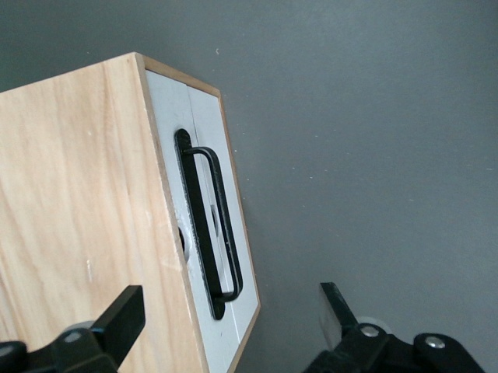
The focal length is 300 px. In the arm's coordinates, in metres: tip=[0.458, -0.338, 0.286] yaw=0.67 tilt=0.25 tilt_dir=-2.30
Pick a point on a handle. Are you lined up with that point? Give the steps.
Handle: at (185, 151)
Where the gripper would land: (294, 205)
Error right in the image ≈ -0.088 m
Error up in the image ≈ 0.082 m
Image right, in the arm's axes = (cos(yaw), sin(yaw)) = (cos(0.67), sin(0.67)) = (0.784, 0.621)
Image up, in the arm's axes = (-sin(yaw), cos(yaw)) = (-0.621, 0.784)
Move = error right · image right + error up · image up = -0.088 · (0.784, 0.621) + 0.082 · (-0.621, 0.784) = (-0.120, 0.010) m
New position = tip + move = (0.458, -0.338) + (-0.120, 0.010) = (0.338, -0.328) m
Length of the move = √((-0.120)² + 0.010²) = 0.120 m
Lined up (within 0.02 m)? 0.120 ≥ 0.02, so no
